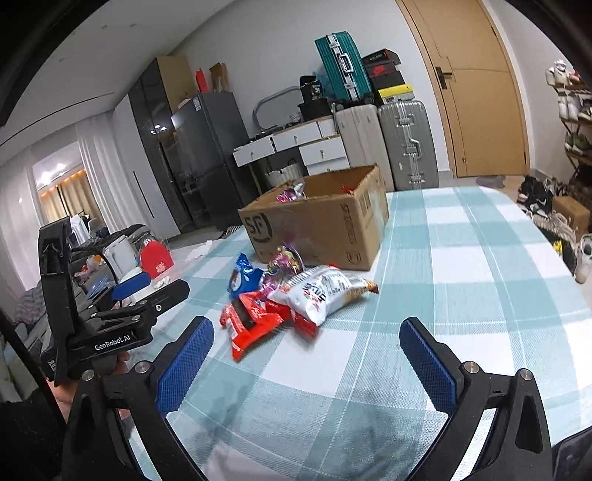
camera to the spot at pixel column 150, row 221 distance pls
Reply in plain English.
As far as I can tell, the spot at pixel column 150, row 221 is 2.76 m from the camera.
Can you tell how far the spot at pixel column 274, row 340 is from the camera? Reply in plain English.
The depth of the spot at pixel column 274, row 340 is 0.22 m.
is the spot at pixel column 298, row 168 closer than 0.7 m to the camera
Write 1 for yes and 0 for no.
0
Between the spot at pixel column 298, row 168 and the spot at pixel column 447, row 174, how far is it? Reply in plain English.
distance from the spot at pixel column 447, row 174 to the spot at pixel column 298, row 168 is roughly 1.39 m
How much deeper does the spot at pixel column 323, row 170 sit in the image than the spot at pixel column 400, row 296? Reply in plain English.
The depth gap between the spot at pixel column 400, row 296 and the farther spot at pixel column 323, row 170 is 1.47 m.
